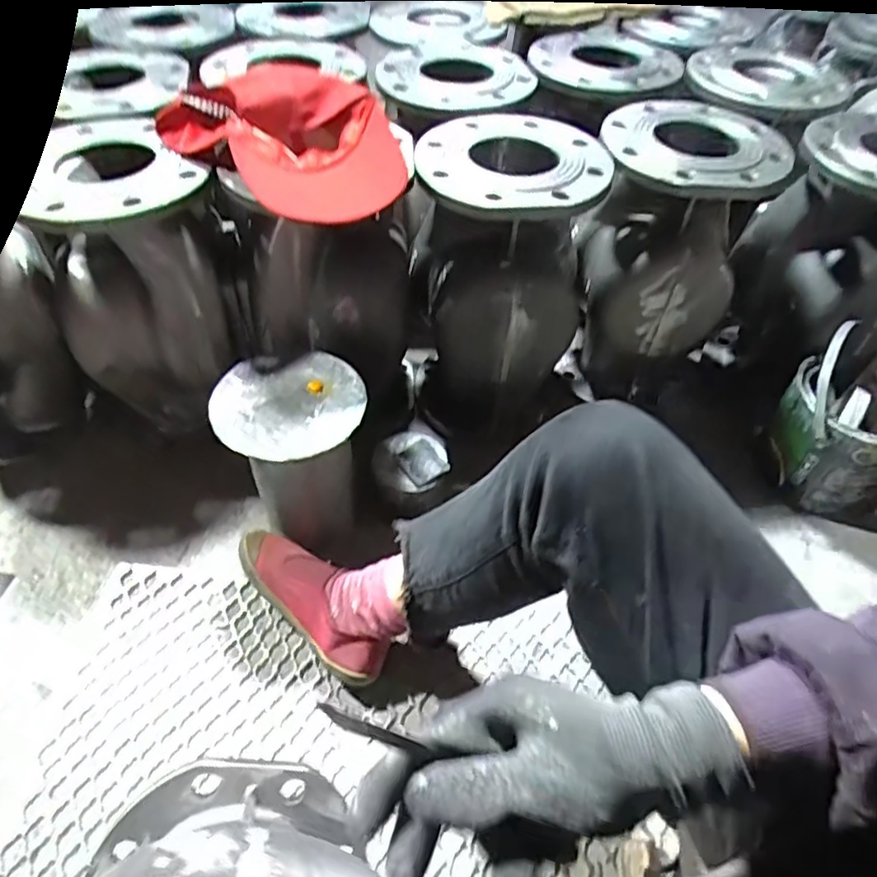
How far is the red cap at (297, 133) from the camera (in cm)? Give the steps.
Endpoints: (193, 84), (389, 205)
Physical size ≈ 23.3 cm
Size in pixels = √((389 − 193)² + (205 − 84)²) = 230 px
Focal length ≈ 620 px
Depth = focal length × physical size ÷ size in pixels = 620 × 23.3 ÷ 230 = 62.8 cm
